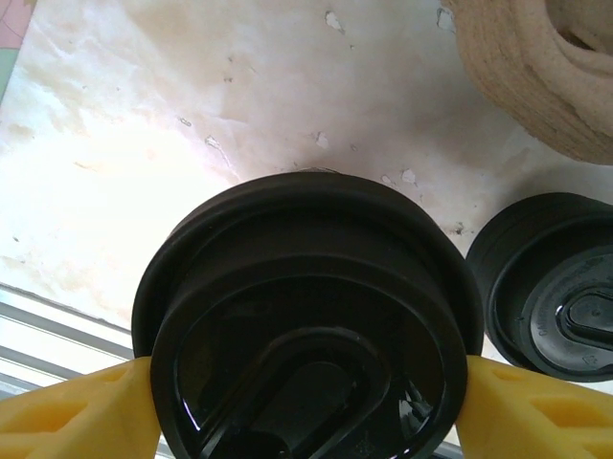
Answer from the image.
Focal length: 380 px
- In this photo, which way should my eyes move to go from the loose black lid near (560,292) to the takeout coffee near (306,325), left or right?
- left
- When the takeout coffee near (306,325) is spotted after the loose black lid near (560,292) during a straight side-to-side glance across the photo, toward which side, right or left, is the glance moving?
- left
